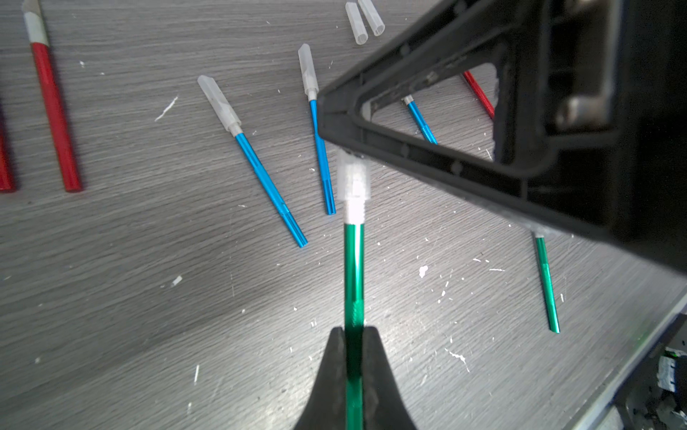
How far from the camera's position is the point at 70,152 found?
15.2cm

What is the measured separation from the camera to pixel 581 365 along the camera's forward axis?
263mm

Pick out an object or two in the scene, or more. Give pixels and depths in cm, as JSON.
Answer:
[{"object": "green carving knife", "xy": [352, 268], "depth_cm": 8.3}]

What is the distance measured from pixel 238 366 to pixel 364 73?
0.598 ft

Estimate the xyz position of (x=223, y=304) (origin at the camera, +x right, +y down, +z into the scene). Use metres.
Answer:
(-0.087, 0.063, 0.165)

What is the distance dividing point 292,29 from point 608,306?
46.5cm

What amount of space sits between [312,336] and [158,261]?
116mm

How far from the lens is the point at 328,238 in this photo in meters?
0.198

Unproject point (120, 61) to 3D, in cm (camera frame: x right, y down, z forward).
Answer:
(-16.5, -9.8, 17.2)

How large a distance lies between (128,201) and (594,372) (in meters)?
0.468

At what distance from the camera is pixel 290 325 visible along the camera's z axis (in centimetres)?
17.7

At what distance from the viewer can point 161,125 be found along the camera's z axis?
17.3 centimetres

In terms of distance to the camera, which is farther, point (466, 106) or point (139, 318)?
point (466, 106)

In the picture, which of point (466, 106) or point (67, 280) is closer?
point (67, 280)

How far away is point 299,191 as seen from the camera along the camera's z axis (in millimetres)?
197

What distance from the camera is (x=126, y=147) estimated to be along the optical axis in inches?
6.43

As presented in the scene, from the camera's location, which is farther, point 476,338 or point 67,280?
point 476,338

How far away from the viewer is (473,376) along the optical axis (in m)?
0.218
